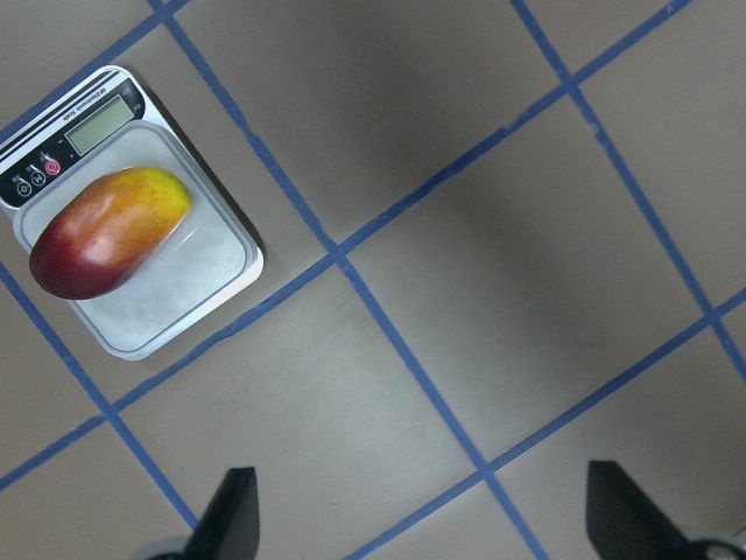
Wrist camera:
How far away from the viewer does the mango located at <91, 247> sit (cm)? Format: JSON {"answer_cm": 36.7}
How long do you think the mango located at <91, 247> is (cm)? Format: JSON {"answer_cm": 11.6}
